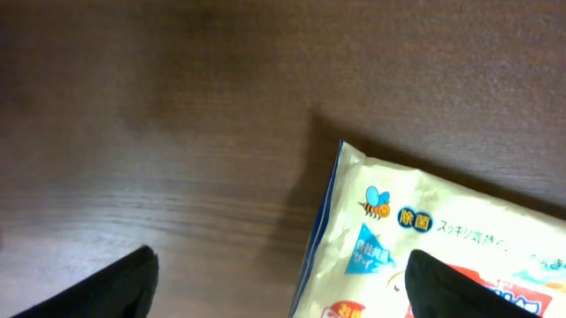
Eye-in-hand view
How far do I shift left or right to line up with the snack bag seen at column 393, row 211 in cm?
Answer: It comes to 6.5 cm to the right.
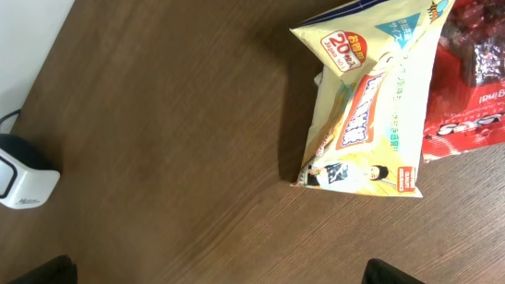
How far do I shift left or right to line up with the snack bag seen at column 371, row 39 in cm?
Answer: It comes to 12.3 cm to the right.
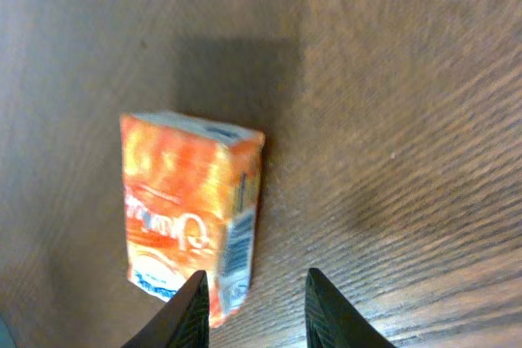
How far do I shift left or right to line up with the snack bag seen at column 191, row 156 in cm?
Answer: It comes to 2.2 cm to the left.
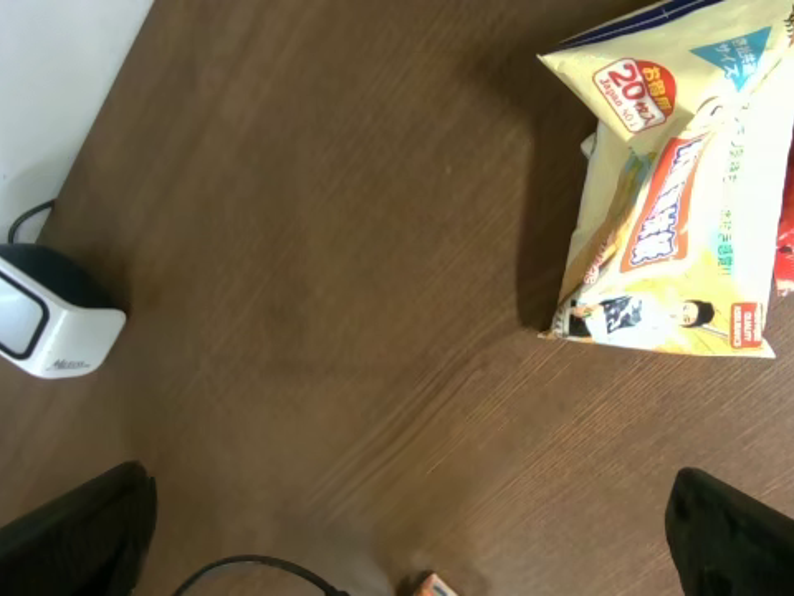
How far do I shift left or right to line up with the snack bag seen at column 683, row 73 in cm?
Answer: It comes to 12.3 cm to the right.
